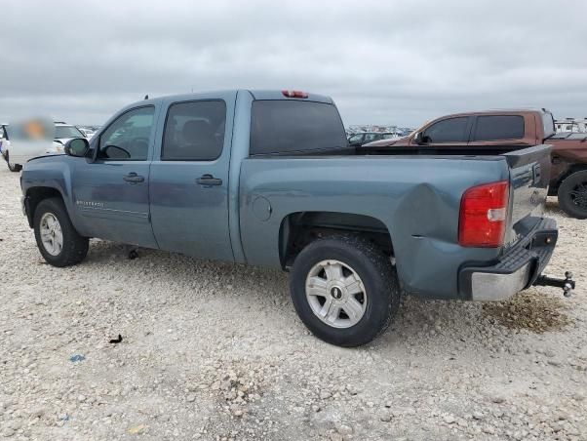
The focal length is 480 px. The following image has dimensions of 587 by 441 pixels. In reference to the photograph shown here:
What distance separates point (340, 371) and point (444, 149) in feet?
7.69

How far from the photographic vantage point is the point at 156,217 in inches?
170

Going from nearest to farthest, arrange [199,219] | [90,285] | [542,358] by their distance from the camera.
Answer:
[542,358]
[199,219]
[90,285]

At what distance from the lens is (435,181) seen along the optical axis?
281cm

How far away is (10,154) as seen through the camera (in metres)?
17.0

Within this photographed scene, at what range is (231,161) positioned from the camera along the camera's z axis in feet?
12.3

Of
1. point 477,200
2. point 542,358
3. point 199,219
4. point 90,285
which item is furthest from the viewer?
point 90,285

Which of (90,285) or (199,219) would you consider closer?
(199,219)

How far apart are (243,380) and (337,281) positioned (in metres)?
0.92

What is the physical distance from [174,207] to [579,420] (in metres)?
3.24

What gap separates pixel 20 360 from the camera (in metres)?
3.36

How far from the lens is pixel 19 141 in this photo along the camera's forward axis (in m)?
13.4

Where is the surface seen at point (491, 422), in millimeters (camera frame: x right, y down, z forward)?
(1095, 1117, 2645)

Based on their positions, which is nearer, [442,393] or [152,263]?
[442,393]

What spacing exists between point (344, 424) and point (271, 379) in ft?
2.10

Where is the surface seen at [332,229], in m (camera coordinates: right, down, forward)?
(0.29, 0.07, 3.66)

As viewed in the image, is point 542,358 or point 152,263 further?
point 152,263

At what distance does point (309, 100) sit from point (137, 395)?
2.96 metres

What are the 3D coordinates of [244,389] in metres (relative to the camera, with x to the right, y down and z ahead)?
(-0.31, 1.06, 3.01)

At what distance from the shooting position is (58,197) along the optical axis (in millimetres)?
5399

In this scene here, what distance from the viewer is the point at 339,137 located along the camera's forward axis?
4914mm

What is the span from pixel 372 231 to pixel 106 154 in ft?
9.51

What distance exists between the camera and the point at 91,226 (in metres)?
4.99
